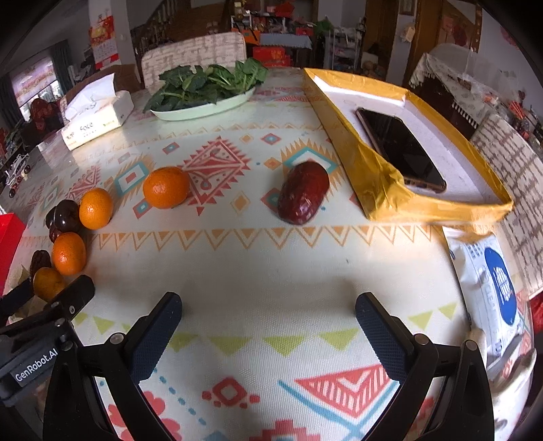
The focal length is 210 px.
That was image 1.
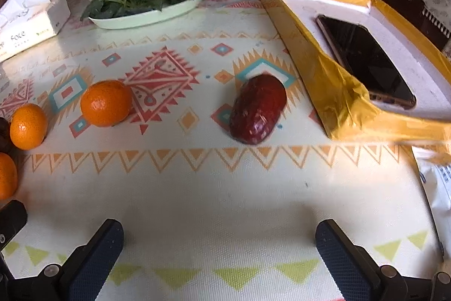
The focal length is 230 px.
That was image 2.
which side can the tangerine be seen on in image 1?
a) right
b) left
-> b
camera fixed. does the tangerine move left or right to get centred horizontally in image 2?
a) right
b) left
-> a
